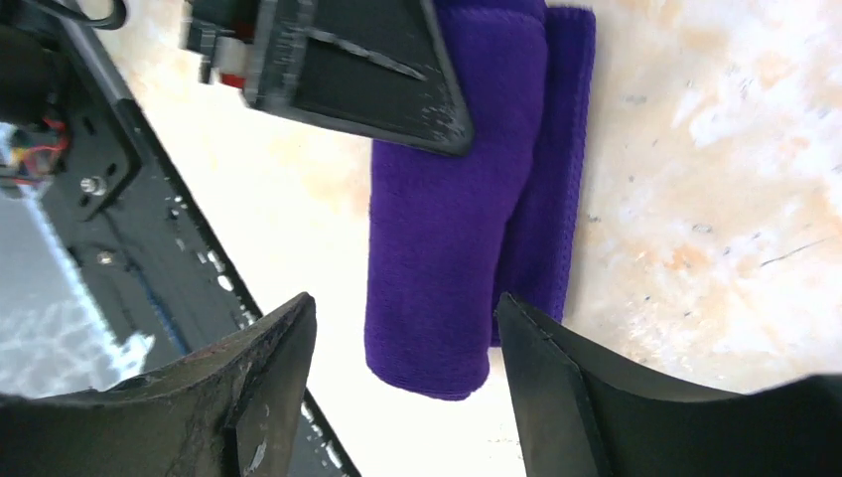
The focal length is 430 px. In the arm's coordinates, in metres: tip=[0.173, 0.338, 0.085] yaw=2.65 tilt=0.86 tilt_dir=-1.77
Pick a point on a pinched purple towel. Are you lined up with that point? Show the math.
Pinched purple towel: at (475, 213)
Going straight down, the gripper lands at: (429, 290)
Gap right in the image ≈ 0.017 m
Gap up in the image ≈ 0.031 m
Image right, in the arm's axes = (cos(yaw), sin(yaw)) = (cos(2.65), sin(2.65)) = (-0.882, 0.472)
Image up, in the arm's axes = (-sin(yaw), cos(yaw)) = (-0.472, -0.882)
Move = gap right · image right + gap up · image up = 0.017 · (-0.882, 0.472) + 0.031 · (-0.472, -0.882) = (-0.030, -0.019) m
Goal = tip + move = (0.173, 0.338) + (-0.030, -0.019) = (0.143, 0.319) m
Distance to move = √((-0.030)² + (-0.019)²) = 0.036 m
Lined up (within 0.02 m)? 0.036 ≥ 0.02, so no
